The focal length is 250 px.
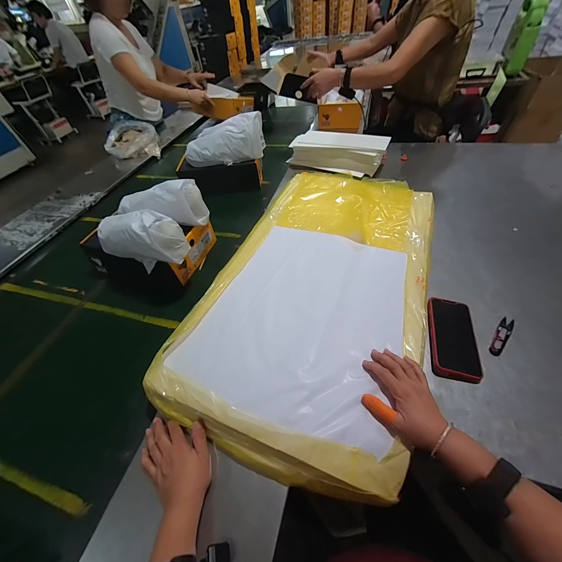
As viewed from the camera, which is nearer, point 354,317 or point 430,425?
point 430,425

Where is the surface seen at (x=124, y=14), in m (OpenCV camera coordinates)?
(-0.862, -1.472, 1.386)

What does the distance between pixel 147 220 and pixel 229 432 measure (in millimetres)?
476

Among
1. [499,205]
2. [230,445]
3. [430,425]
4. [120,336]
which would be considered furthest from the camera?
[499,205]

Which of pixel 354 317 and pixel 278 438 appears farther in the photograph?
pixel 354 317

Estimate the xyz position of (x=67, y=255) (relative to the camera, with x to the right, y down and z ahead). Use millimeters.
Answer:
(-777, -94, 913)

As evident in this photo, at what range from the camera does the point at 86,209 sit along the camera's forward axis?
1061mm

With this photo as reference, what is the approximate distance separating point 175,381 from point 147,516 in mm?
208

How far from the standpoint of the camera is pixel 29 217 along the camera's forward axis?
1.04 meters

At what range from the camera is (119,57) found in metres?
1.27

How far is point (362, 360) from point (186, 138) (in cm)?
167.9

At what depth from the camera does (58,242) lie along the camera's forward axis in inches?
37.37

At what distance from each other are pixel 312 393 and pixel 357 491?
0.459 feet

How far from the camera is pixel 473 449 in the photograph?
33.2 centimetres

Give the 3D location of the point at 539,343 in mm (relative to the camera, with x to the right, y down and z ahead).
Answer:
(518, 126, 503)

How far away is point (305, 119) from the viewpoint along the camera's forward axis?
65.39 inches

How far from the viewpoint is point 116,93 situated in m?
1.47

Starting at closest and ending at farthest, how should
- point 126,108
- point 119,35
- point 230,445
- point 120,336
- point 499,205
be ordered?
point 230,445
point 120,336
point 499,205
point 119,35
point 126,108

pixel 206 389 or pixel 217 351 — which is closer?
pixel 206 389

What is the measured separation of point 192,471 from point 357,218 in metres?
0.67

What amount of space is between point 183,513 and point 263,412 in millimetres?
159

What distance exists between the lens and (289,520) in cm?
43.6

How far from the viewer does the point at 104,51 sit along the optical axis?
4.308 ft
